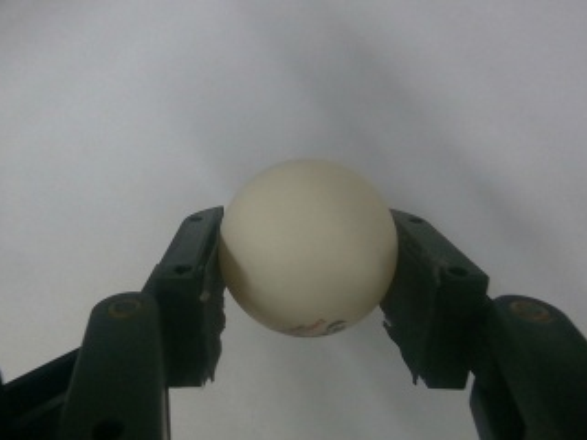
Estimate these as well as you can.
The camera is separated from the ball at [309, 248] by 8 cm.
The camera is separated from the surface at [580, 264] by 19 cm.
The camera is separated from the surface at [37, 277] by 17 cm.
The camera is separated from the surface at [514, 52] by 19 cm.
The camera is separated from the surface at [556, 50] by 19 cm.
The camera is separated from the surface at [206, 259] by 8 cm.
